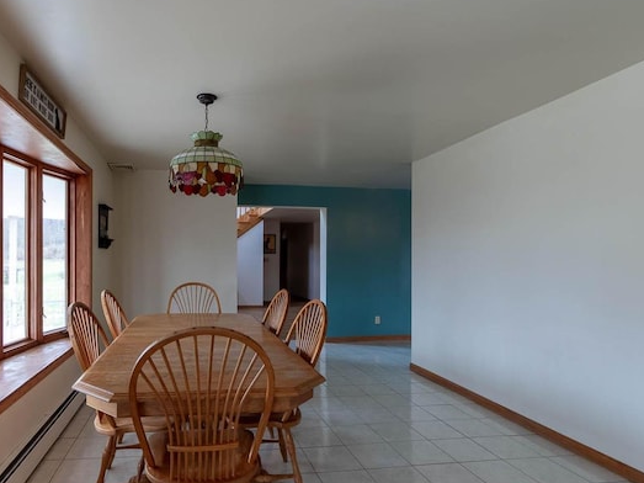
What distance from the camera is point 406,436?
298 cm

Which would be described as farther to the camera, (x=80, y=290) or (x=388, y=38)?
(x=80, y=290)

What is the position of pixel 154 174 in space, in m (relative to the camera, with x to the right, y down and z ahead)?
(-1.99, -0.79, 5.09)

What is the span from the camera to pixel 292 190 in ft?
20.0

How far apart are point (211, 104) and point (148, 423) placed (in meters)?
1.95

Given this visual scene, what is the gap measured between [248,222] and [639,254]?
7581 millimetres

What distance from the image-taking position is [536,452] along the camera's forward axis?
110 inches

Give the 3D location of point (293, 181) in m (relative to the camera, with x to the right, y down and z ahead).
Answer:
(-0.39, -0.79, 5.84)

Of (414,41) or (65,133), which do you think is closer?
(414,41)

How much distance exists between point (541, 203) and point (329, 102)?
1595 mm

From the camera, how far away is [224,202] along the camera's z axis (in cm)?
525

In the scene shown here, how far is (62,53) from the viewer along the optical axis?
2108 millimetres

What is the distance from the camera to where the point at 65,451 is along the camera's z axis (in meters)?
2.57

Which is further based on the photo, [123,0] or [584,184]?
[584,184]

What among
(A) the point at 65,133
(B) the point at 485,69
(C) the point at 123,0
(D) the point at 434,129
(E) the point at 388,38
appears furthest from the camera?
(D) the point at 434,129

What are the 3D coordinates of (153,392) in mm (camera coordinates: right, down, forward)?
(-599, 534, 1517)

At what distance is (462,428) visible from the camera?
125 inches

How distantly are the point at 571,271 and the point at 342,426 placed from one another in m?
1.82

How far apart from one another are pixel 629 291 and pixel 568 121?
111 centimetres

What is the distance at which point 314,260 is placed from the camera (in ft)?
34.4

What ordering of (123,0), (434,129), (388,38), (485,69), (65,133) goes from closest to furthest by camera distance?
(123,0) → (388,38) → (485,69) → (65,133) → (434,129)

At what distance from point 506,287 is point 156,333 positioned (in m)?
2.53

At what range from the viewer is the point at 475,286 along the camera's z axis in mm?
3754
